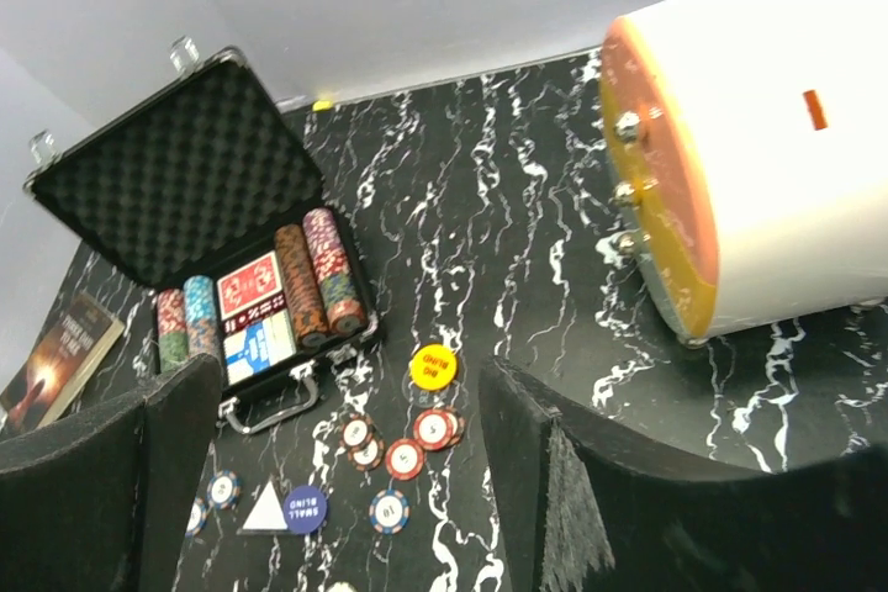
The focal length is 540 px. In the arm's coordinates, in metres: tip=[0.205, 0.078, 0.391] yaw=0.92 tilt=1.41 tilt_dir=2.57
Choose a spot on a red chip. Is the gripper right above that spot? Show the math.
Red chip: at (432, 428)
Where the gripper would land: (551, 522)
Gap right in the image: about -0.096 m
Gap up in the image: about 0.090 m
Image right, in the arm's axes = (cos(yaw), sin(yaw)) = (cos(0.92), sin(0.92)) = (0.606, 0.796)
Image up, in the arm's axes = (-sin(yaw), cos(yaw)) = (-0.796, 0.606)
Move = gap right * image right + gap up * image up = -0.096 * (0.606, 0.796) + 0.090 * (-0.796, 0.606) = (-0.130, -0.022) m
Target = tip + move = (0.205, 0.078) + (-0.130, -0.022) = (0.075, 0.056) m
Distance to move = sqrt((-0.130)^2 + (-0.022)^2) = 0.132 m
Lined up (within 0.02 m)? 0.132 >= 0.02, so no
